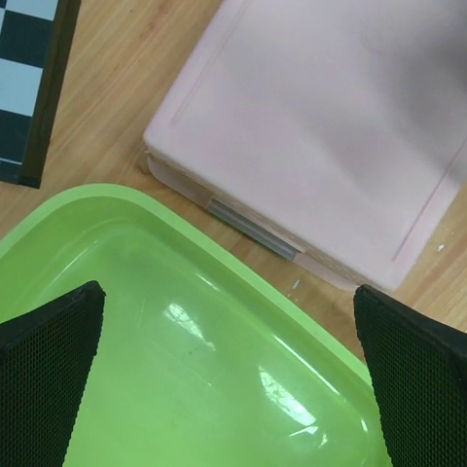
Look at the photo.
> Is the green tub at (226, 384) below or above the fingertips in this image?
The green tub at (226, 384) appears below the fingertips in the image.
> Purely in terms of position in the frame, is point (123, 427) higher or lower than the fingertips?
Point (123, 427) is lower in the frame.
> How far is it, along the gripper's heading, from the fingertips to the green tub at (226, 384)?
Looks like 2.0 inches.
